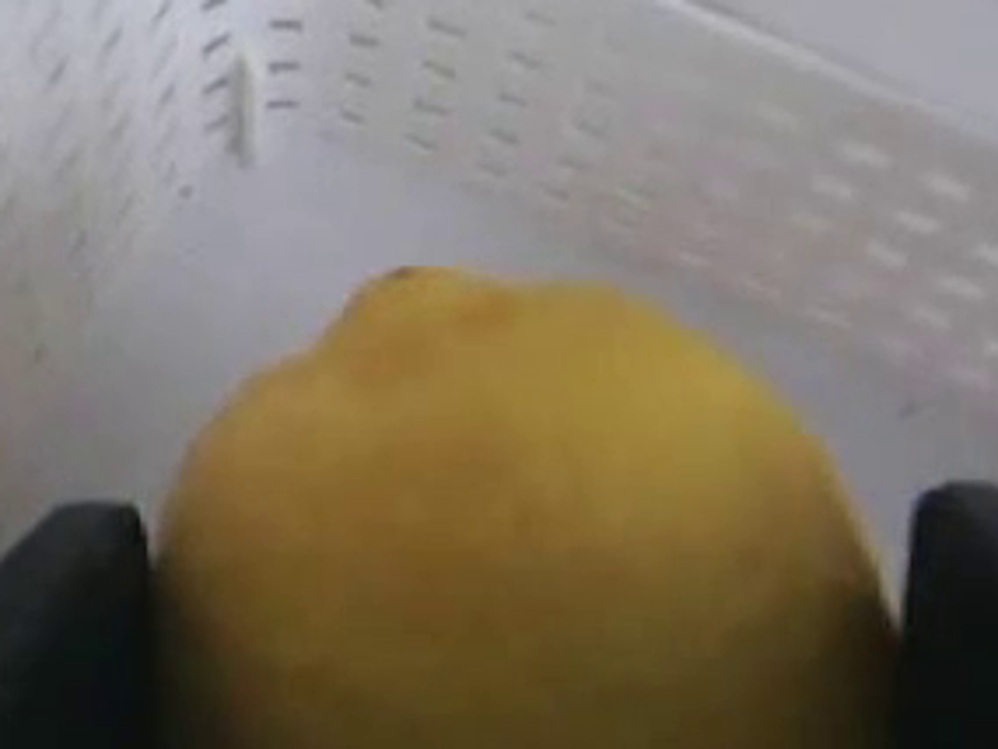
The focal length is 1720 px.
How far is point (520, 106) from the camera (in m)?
0.19
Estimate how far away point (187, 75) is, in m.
0.19
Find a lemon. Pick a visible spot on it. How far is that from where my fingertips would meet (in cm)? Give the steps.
Where the fingertips would meet: at (526, 625), depth ≈ 12.0 cm
Lemon: at (534, 666), depth ≈ 10.3 cm
Forward = object depth - fingertip depth = 10.3 - 12.0 = -1.7 cm
Right of the fingertips ≈ 0.0 cm
Down from the fingertips ≈ -0.2 cm
Total distance = √(forward² + right² + down²) = √((-1.7)² + 0.0² + (-0.2)²) = 1.7 cm
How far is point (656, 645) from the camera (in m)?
0.10
